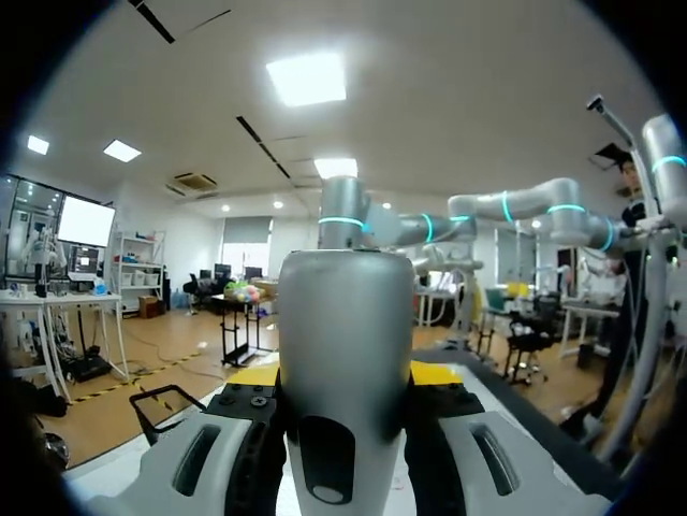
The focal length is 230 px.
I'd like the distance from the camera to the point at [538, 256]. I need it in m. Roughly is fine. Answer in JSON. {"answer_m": 4.0}
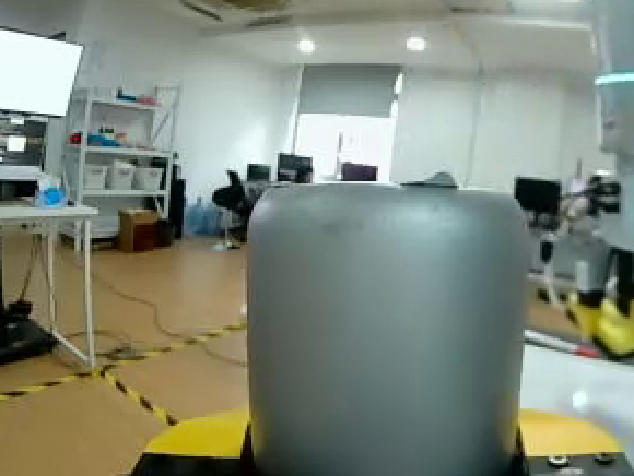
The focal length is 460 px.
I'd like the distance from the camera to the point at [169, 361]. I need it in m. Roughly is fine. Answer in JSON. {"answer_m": 2.2}
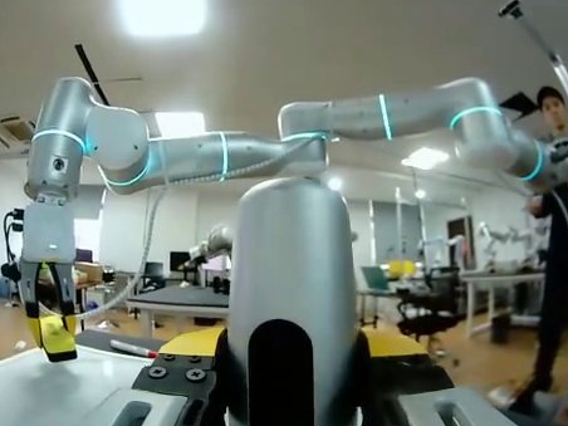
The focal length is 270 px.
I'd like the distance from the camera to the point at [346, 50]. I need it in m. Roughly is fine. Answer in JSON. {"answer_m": 1.9}
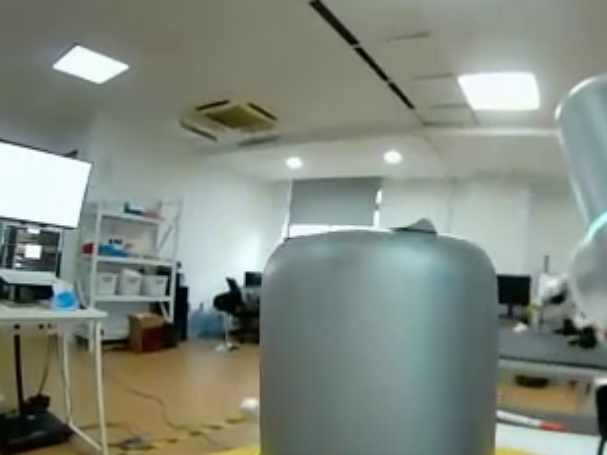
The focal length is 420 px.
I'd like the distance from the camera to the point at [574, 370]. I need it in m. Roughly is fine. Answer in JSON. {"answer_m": 1.3}
